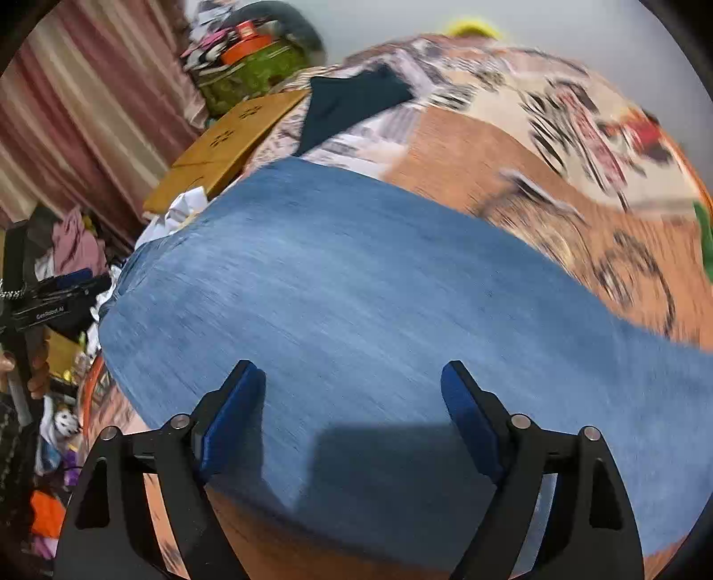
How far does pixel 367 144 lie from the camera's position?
0.855 ft

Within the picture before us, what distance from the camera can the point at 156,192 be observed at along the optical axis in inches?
23.92

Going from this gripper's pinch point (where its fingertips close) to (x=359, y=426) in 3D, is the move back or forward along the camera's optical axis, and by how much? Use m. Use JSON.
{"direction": "back", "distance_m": 0.025}

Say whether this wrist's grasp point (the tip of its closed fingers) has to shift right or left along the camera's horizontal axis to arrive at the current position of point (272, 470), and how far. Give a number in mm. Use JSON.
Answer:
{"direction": "left", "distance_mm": 33}

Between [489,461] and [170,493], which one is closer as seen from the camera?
[170,493]

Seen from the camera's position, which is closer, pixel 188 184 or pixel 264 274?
pixel 264 274

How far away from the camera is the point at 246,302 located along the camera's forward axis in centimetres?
15.0

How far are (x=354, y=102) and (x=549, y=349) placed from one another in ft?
1.58

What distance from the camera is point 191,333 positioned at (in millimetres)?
141

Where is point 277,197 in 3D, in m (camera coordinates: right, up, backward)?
(-0.060, 0.083, -0.219)

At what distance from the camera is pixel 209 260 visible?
0.18 metres

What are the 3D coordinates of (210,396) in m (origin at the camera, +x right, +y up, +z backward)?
(-0.047, -0.034, -0.081)

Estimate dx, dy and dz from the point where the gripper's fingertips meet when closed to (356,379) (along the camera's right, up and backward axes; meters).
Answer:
(0.002, 0.000, 0.012)

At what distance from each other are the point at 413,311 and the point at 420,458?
73mm

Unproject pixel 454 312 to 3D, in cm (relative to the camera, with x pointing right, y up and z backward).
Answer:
(5.5, -0.8, -13.8)

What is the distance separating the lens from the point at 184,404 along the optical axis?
0.11 meters

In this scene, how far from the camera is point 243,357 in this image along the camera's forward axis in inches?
4.97

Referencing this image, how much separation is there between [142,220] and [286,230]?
1572mm

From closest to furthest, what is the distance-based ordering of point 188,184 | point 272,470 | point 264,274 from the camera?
point 272,470
point 264,274
point 188,184

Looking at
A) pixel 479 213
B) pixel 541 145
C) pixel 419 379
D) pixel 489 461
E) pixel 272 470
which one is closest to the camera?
pixel 489 461

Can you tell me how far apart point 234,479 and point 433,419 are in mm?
91

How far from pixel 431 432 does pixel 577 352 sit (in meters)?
0.10

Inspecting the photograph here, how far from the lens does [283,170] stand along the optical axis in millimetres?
240

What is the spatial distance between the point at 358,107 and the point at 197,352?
17.98 inches

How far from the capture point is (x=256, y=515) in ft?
0.28

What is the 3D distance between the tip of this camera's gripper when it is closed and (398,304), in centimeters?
4.3

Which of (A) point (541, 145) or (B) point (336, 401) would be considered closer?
(B) point (336, 401)
